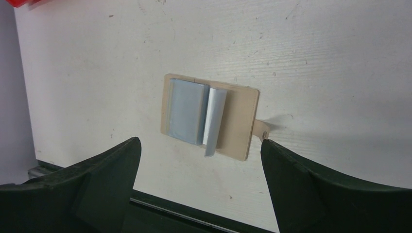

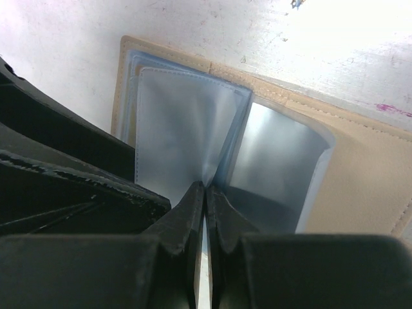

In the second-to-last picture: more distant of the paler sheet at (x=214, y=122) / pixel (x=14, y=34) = pixel (x=14, y=34)
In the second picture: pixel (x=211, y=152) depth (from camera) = 0.143 m
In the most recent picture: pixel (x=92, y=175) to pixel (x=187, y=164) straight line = 0.059 m
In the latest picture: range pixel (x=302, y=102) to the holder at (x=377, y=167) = 0.039 m
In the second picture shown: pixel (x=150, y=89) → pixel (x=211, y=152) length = 0.048 m
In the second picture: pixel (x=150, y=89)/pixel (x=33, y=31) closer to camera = pixel (x=150, y=89)
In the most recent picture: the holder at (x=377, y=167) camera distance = 0.107 m
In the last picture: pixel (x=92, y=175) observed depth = 0.100 m
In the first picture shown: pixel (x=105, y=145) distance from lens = 0.464 m
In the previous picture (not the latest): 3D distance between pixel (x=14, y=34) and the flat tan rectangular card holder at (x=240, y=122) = 0.728 m
